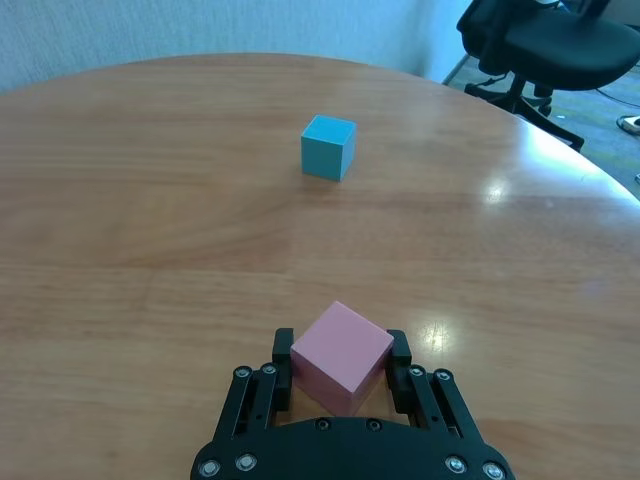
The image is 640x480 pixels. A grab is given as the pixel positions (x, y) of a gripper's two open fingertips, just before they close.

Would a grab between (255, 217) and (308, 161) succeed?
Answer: No

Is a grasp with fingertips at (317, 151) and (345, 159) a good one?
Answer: No

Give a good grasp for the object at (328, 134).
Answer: [[295, 150], [364, 165]]

